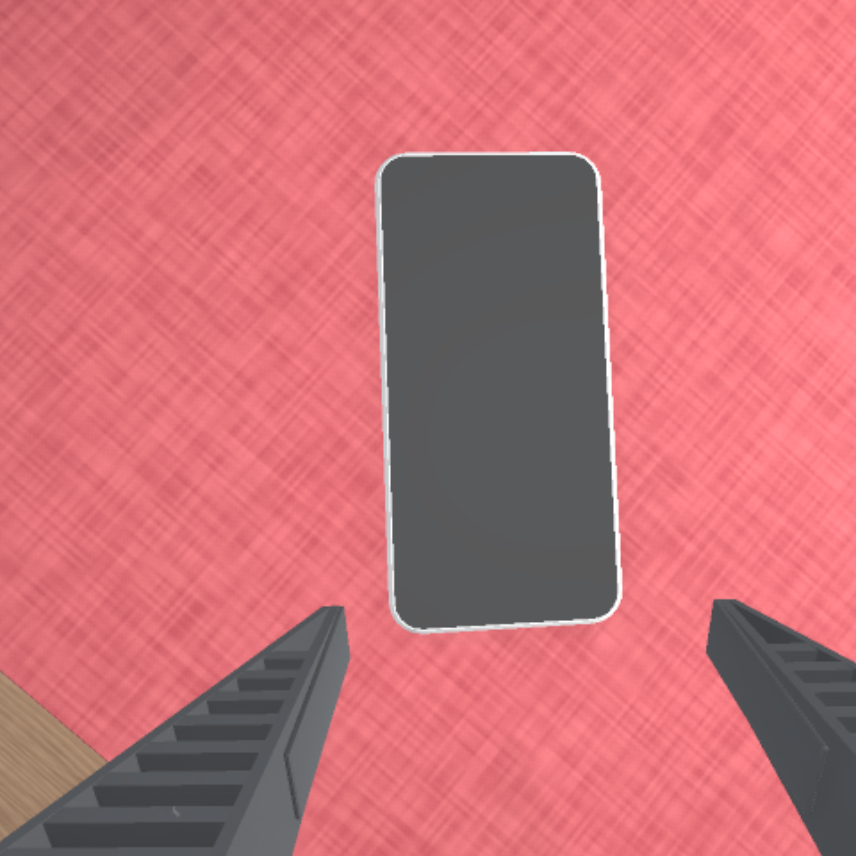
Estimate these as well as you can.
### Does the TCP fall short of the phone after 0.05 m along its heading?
Yes

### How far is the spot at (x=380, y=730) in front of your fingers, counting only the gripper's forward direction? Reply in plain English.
Close to 0.038 m.

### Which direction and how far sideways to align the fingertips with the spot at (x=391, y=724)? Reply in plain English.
I'd say 0.036 m to the left.

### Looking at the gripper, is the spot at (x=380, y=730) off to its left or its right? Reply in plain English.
Going by the photo, left.

